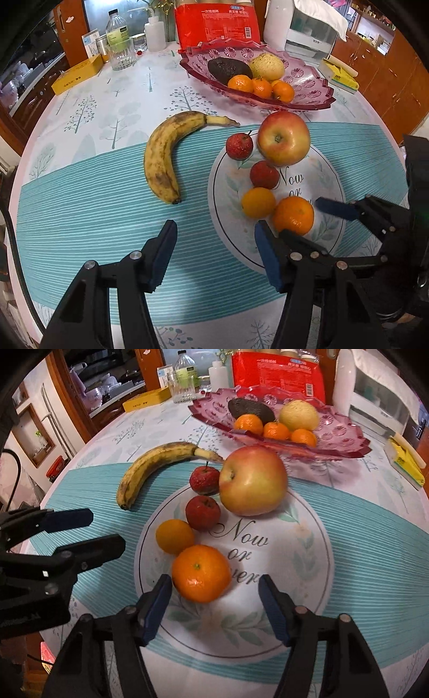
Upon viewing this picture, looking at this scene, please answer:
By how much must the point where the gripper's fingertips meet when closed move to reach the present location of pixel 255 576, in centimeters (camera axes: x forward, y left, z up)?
(0.7, -3.4, -0.1)

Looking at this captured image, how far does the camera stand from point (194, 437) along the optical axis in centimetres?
25.1

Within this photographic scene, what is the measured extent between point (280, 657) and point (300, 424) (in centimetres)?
29.2

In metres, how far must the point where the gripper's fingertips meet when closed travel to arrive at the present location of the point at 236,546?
0.038

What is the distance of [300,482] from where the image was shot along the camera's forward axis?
0.180 metres

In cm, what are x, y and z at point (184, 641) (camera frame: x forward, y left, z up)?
(11.6, 2.6, -9.1)

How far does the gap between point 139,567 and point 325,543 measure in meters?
0.192

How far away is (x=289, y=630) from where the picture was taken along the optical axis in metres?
0.061

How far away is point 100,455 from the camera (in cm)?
28.9

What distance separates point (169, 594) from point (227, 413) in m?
0.285

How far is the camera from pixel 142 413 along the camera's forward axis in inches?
15.28

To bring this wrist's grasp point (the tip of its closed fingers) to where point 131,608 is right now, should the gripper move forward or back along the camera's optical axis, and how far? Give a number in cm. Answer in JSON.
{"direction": "back", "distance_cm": 5.8}

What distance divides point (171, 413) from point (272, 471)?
0.385m

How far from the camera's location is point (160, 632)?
121 millimetres

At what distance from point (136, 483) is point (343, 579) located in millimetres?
258

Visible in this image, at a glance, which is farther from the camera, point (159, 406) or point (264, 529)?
point (159, 406)

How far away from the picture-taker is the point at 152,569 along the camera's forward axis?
14.9 cm

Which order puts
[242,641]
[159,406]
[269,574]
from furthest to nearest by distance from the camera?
[159,406]
[269,574]
[242,641]

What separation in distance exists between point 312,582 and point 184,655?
0.130m

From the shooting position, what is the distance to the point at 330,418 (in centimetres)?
19.0

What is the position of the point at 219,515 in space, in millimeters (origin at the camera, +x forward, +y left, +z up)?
(148, -4, 17)

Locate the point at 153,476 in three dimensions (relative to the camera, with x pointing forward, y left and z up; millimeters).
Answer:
(212, 88, 81)

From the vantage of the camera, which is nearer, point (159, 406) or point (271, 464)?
point (271, 464)

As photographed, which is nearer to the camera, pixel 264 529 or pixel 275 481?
pixel 275 481

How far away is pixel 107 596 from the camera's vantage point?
139mm

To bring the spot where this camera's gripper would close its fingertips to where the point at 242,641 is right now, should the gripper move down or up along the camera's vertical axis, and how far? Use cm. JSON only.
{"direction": "down", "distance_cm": 5.2}

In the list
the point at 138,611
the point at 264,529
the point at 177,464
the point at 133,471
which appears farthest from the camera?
the point at 177,464
